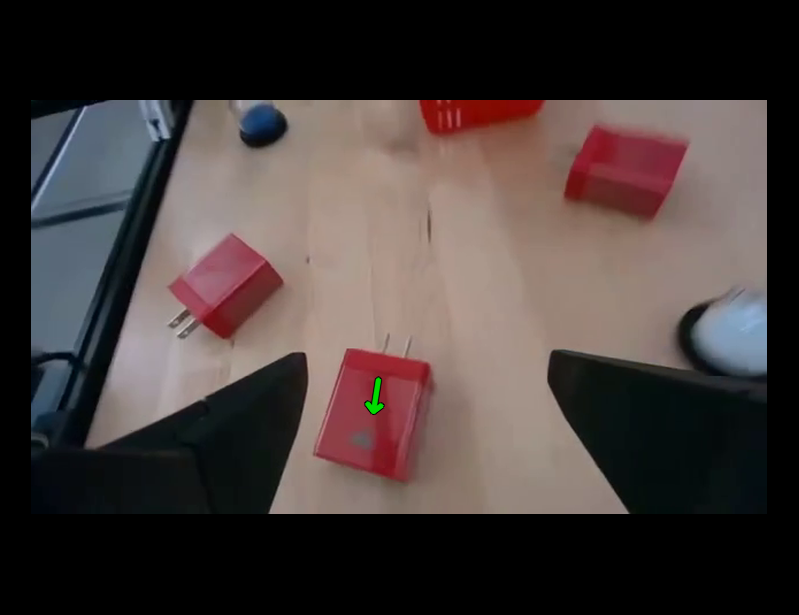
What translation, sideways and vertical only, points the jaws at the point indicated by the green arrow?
Left: 0.9in, then down: 2.1in.
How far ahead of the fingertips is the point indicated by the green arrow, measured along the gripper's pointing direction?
~2.1in.
